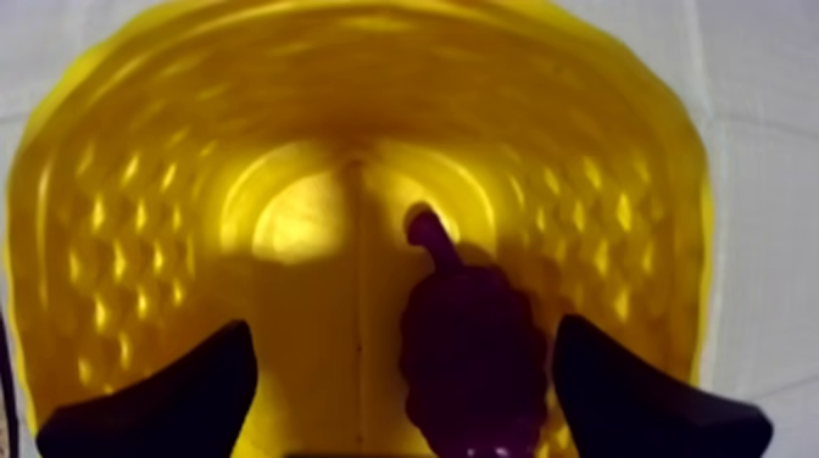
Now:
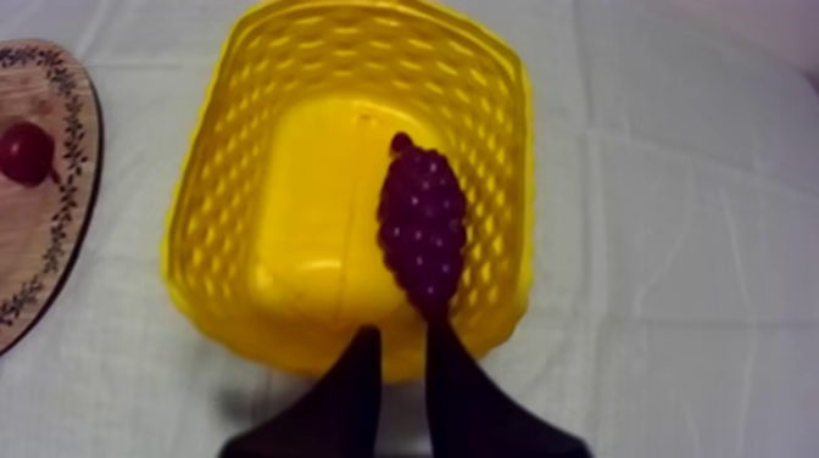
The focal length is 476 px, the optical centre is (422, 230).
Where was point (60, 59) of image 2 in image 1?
out of view
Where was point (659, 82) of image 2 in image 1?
[797, 27]
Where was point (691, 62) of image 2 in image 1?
out of view
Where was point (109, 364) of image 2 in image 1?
out of view
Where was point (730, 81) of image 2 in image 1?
out of view
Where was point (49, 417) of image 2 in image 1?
out of view
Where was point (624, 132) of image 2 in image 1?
[759, 122]
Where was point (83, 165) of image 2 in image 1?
out of view
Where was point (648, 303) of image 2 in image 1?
[760, 377]
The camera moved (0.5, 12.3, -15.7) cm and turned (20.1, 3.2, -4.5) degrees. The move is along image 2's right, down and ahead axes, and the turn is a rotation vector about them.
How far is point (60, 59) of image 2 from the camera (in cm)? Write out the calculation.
Same point in image 1: out of view, so can't triangulate
Depth by eye ≈ 30.7 cm
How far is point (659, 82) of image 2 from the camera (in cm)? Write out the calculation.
Same point in image 1: (797, 27)
Lens distortion: too large to triangulate
Depth by eye ≈ 43.0 cm
